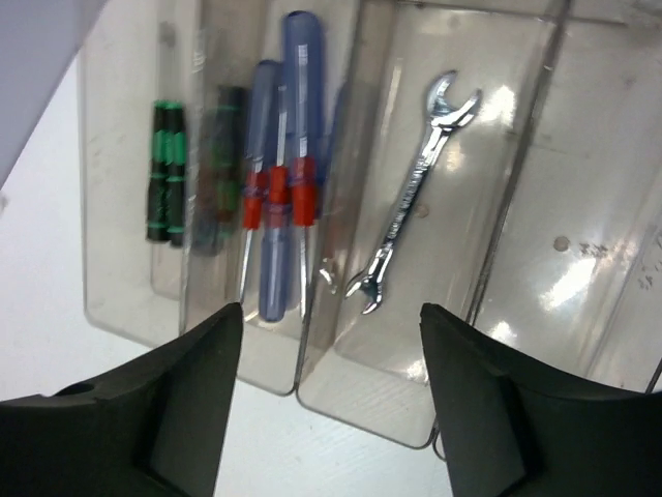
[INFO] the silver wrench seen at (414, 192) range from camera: 244 millimetres
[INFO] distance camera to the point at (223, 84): 262 millimetres
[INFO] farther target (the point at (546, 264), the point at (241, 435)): the point at (241, 435)
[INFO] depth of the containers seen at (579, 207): 219 millimetres
